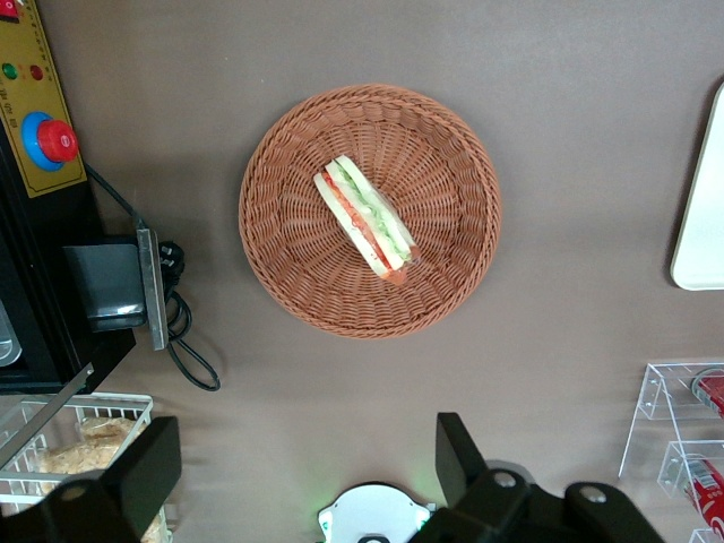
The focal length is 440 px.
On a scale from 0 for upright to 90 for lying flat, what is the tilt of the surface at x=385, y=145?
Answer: Roughly 83 deg
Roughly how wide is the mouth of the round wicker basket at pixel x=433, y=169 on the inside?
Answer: Roughly 11 inches
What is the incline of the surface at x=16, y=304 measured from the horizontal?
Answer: Roughly 3 deg
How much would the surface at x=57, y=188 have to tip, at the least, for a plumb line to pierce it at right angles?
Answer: Roughly 88 deg
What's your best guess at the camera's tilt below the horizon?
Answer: Roughly 67 deg
